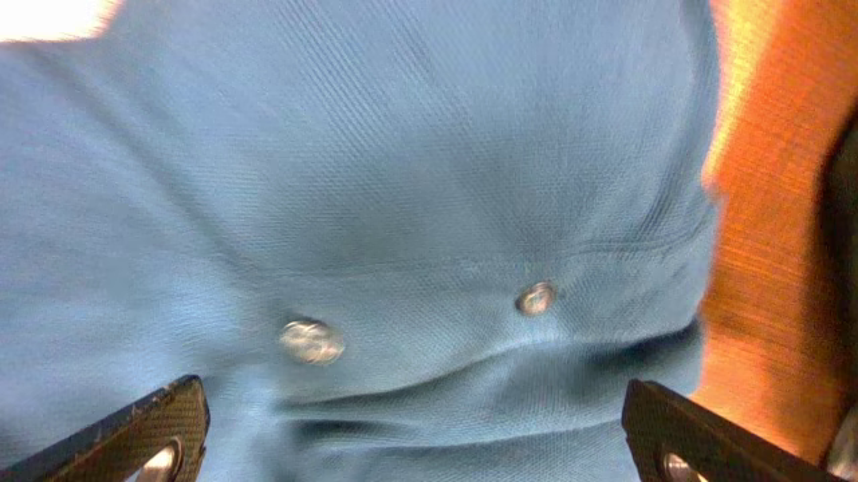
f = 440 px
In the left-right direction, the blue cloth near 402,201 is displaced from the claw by 0.8 cm to the left.
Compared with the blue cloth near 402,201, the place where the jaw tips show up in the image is lower.
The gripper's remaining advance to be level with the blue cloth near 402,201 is 8.0 cm.
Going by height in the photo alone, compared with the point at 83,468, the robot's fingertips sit higher.
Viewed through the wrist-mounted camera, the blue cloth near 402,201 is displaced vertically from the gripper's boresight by 1.7 cm up.
